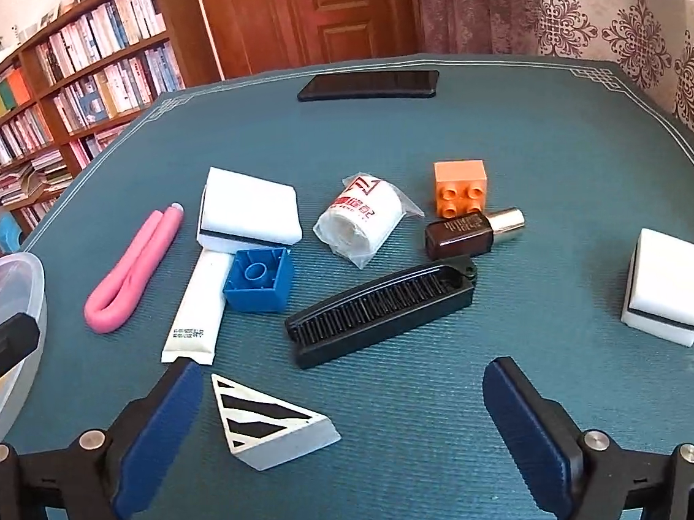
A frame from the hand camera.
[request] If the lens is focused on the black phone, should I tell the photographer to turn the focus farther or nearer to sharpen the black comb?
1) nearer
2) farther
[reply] 1)
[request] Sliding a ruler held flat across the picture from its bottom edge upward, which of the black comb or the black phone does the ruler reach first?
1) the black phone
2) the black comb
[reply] 2)
